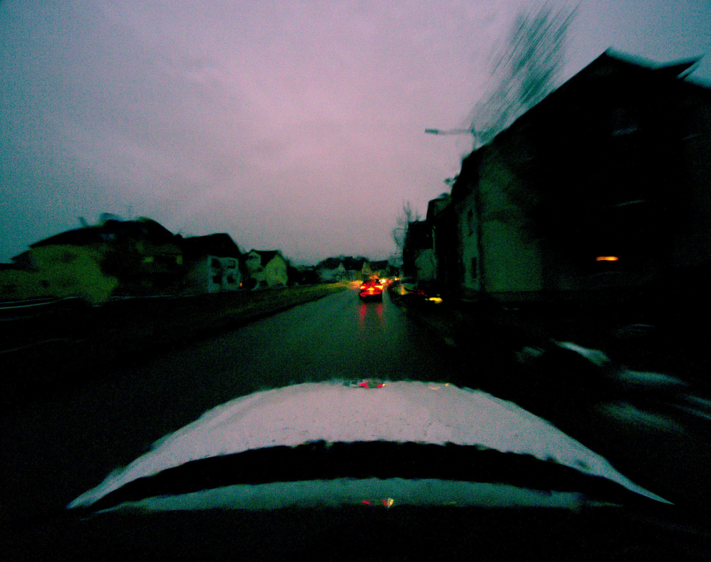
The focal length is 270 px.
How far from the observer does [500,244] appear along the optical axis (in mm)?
12615

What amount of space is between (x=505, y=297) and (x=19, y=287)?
167 ft

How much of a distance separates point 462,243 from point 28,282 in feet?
157

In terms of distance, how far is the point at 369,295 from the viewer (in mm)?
20067

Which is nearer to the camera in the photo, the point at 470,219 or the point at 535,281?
the point at 535,281

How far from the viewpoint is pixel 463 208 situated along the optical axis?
16.0ft

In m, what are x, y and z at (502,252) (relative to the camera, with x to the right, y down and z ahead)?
(6.74, -1.25, 12.61)

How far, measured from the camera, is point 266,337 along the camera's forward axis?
7.20m

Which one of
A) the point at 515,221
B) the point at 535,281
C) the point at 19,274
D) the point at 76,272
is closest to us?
the point at 515,221

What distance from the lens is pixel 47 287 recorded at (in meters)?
30.2

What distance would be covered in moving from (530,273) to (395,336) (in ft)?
28.9

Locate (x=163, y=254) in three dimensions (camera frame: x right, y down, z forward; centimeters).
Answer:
(-2533, -319, 3415)

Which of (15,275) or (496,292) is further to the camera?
(15,275)

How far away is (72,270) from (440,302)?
39.7m

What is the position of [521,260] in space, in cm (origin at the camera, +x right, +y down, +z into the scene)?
(751, -89, 1244)

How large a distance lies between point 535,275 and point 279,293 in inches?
548

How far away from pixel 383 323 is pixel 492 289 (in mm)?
6494

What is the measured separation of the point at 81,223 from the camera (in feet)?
107

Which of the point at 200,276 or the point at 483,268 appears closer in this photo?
the point at 483,268

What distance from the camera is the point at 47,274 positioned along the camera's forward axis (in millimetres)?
30350

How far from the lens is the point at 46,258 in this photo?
99.5 feet

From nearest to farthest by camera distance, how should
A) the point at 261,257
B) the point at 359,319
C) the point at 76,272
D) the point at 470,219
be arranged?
1. the point at 359,319
2. the point at 470,219
3. the point at 76,272
4. the point at 261,257

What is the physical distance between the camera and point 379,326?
29.3 ft
